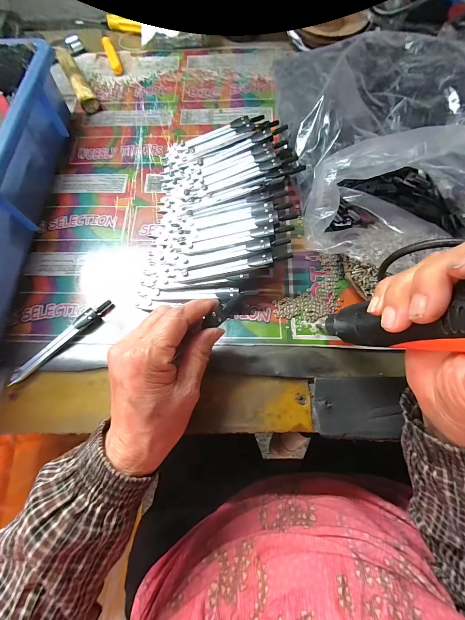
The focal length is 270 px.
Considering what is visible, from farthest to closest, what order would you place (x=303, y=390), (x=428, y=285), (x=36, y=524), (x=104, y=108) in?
(x=104, y=108)
(x=303, y=390)
(x=36, y=524)
(x=428, y=285)

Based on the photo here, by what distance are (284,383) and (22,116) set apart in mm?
379

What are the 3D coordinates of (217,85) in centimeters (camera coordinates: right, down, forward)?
(-2.1, -32.5, 39.0)

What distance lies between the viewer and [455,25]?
0.350 m

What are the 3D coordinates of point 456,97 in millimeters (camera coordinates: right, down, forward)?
(252, -239, 303)

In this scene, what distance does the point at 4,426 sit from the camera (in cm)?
25.0

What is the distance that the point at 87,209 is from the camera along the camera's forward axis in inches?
13.09

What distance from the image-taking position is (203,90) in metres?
0.387

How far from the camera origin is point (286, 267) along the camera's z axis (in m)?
0.292

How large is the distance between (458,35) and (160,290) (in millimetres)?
507

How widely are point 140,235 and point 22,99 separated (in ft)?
0.573

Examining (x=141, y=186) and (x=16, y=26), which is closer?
(x=141, y=186)

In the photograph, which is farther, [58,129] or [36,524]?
[58,129]

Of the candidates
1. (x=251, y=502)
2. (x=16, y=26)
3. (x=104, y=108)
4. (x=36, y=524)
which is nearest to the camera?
(x=36, y=524)

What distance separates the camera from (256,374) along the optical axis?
0.829ft

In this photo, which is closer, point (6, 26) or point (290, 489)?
point (290, 489)

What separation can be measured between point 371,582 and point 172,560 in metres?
0.221

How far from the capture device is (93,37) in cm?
42.1

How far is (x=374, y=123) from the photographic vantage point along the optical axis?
0.304 m

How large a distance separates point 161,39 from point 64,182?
10.62 inches

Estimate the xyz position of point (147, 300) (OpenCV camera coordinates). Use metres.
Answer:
(-0.089, -0.010, 0.279)

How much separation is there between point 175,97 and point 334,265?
0.332 m

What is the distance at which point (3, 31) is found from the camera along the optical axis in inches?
15.94
